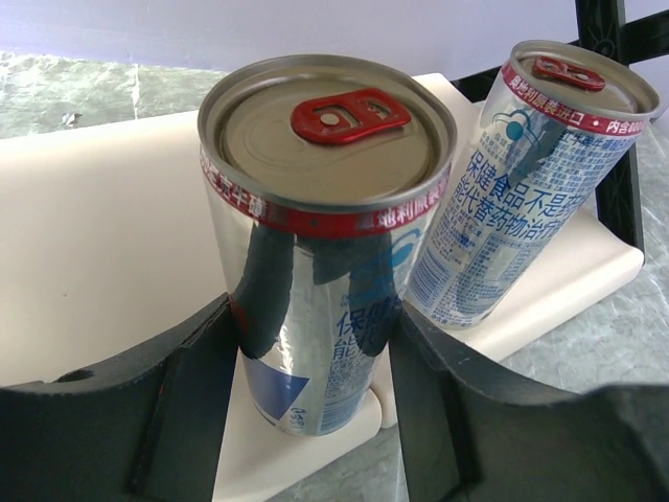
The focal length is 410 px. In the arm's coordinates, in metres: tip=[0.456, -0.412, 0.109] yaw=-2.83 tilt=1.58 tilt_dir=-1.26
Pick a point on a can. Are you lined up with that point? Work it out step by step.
Can: at (566, 110)
Going straight down, the gripper lands at: (316, 302)
Offset right in the image ≈ 0.066 m
Offset up in the image ≈ 0.036 m
Image right, in the arm's axes = (cos(yaw), sin(yaw)) = (cos(-2.83), sin(-2.83)) = (-0.952, -0.307)
Image up, in the arm's axes = (-sin(yaw), cos(yaw)) = (0.307, -0.952)
Move = offset right · image right + offset up · image up = 0.066 · (-0.952, -0.307) + 0.036 · (0.307, -0.952) = (-0.052, -0.055) m
Target = tip + move = (0.456, -0.412) + (-0.052, -0.055) = (0.404, -0.467) m
Distance to move = √((-0.052)² + (-0.055)²) = 0.076 m
Lined up (within 0.02 m)? 0.076 ≥ 0.02, so no
